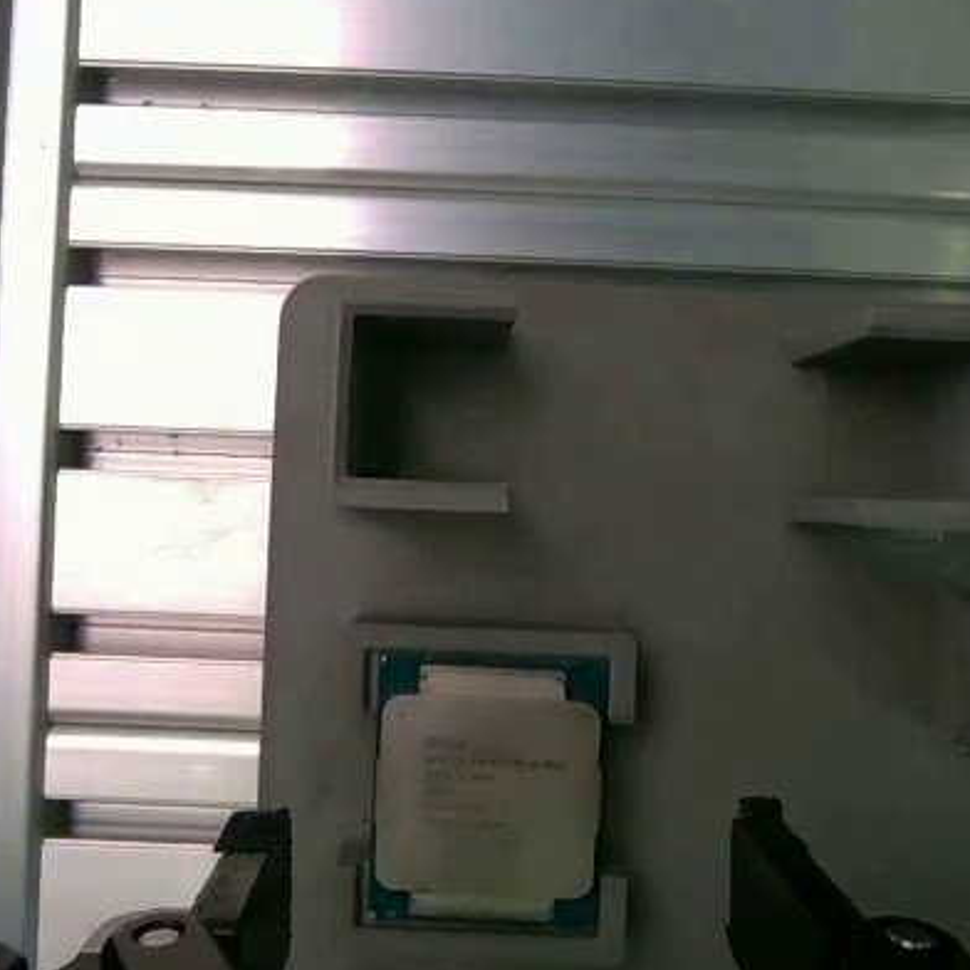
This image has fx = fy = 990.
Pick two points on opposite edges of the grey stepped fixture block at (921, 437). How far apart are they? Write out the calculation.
Real span: about 3.9 cm
Edge pixels: (921, 308), (921, 530)
Span in pixels = 530 - 308 = 222 px
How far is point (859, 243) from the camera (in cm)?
21.5
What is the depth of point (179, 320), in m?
0.214
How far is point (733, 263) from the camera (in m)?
0.214
